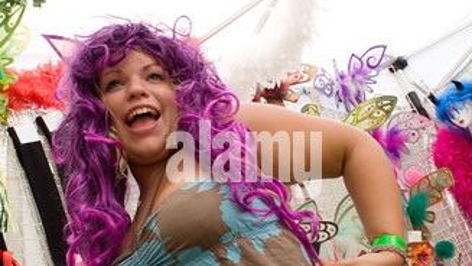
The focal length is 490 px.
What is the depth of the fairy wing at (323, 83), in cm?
301.6
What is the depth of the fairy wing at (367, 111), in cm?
261.3
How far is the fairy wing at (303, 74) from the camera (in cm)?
279.3
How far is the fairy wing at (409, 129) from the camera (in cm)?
295.7
